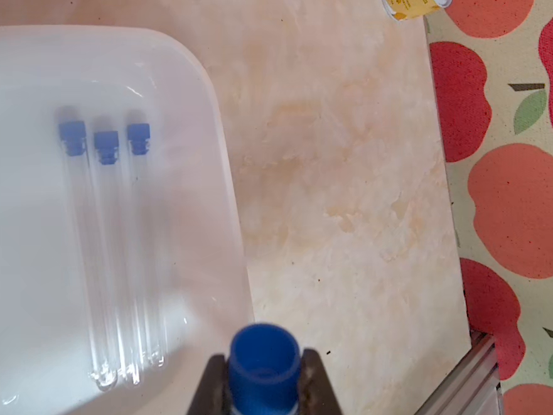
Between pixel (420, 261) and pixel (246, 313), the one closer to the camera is pixel (246, 313).
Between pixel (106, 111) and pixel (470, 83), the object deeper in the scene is pixel (470, 83).
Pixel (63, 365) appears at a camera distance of twenty-seven centimetres.
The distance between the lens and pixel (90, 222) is twenty-seven centimetres.
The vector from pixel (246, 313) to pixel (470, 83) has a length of fifty-six centimetres.
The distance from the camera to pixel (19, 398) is twenty-five centimetres.
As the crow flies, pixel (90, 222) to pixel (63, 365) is eight centimetres.
